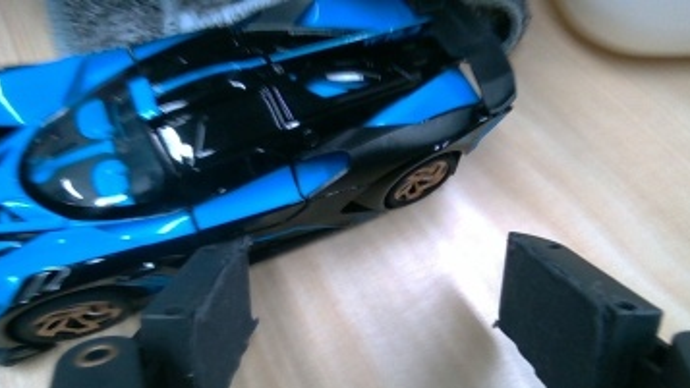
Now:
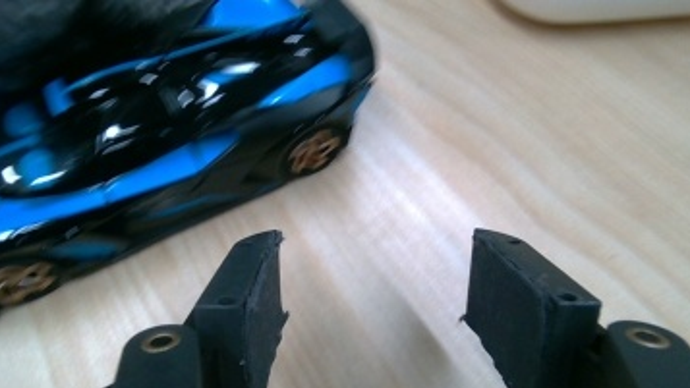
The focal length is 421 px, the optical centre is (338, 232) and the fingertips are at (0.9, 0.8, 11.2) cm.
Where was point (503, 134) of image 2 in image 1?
[575, 187]
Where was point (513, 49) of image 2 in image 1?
[583, 82]
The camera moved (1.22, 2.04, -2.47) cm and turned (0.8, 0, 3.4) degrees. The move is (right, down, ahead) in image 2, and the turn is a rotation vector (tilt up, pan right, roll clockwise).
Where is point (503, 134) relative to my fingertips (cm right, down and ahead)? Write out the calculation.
Match in image 1: (575, 187)
Lens distortion: small
Without the rotation = (575, 187) rotated by (-0.8, 0, -3.4) degrees = (572, 179)
Disparity in x = 572 - 503 = 69 px
Pixels from centre = 572 - 338 = 234 px
Depth = (focal length × move right - pixels from centre × move ahead) / disparity = (421 × 1.22 - 234 × (-2.47)) / 69 = (513.62 - (-577.98)) / 69 = 1091.6 / 69 = 15.8 cm
Right of the camera = (x - centre x) × depth / focal length = (503 - 338) × 15.8 / 421 = 6.2 cm
Down from the camera = (y - centre y) × depth / focal length = (134 - 232) × 15.8 / 421 = -3.7 cm
From the fingertips = (right, down, depth) - fingertips = (6.2, -3.7, 15.8) - (0.9, 0.8, 11.2) = (5.3, -4.5, 4.6) cm
Between the fingers? no
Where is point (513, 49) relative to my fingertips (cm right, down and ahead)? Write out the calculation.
Match in image 1: (583, 82)
Lens distortion: small
Without the rotation = (583, 82) rotated by (-0.8, 0, -3.4) degrees = (573, 74)
Disparity in x = 573 - 513 = 60 px
Pixels from centre = 573 - 338 = 235 px
Depth = (focal length × move right - pixels from centre × move ahead) / disparity = (421 × 1.22 - 235 × (-2.47)) / 60 = (513.62 - (-580.45)) / 60 = 1094.07 / 60 = 18.2 cm
Right of the camera = (x - centre x) × depth / focal length = (513 - 338) × 18.2 / 421 = 7.6 cm
Down from the camera = (y - centre y) × depth / focal length = (49 - 232) × 18.2 / 421 = -7.9 cm
From the fingertips = (right, down, depth) - fingertips = (7.6, -7.9, 18.2) - (0.9, 0.8, 11.2) = (6.7, -8.7, 7.0) cm
Between the fingers? no
